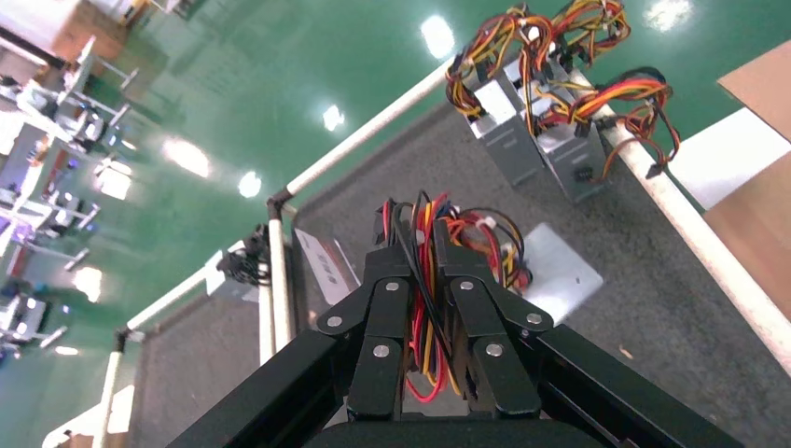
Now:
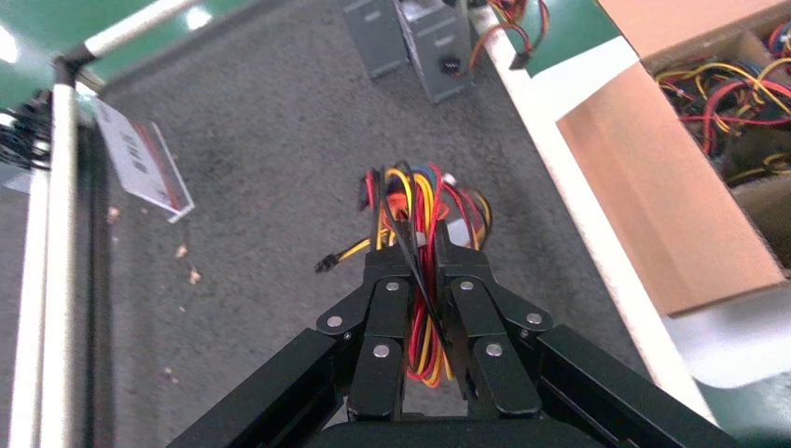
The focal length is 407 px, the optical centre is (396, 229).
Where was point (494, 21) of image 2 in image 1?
[628, 136]
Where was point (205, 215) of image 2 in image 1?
hidden
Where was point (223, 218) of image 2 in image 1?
hidden
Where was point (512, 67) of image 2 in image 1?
[648, 176]
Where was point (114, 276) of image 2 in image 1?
hidden
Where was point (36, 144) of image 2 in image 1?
[260, 266]
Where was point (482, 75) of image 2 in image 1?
[619, 172]
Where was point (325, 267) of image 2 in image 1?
hidden
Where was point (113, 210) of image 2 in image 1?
[311, 312]
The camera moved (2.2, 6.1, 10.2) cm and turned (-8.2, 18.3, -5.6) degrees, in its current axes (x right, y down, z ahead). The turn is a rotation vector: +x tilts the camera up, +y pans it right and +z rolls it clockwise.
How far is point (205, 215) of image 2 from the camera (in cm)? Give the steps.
Match in image 1: hidden, so can't triangulate
Depth ≈ 63.6 cm
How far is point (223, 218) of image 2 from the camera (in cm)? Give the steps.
Match in image 1: hidden, so can't triangulate
Depth ≈ 62.4 cm
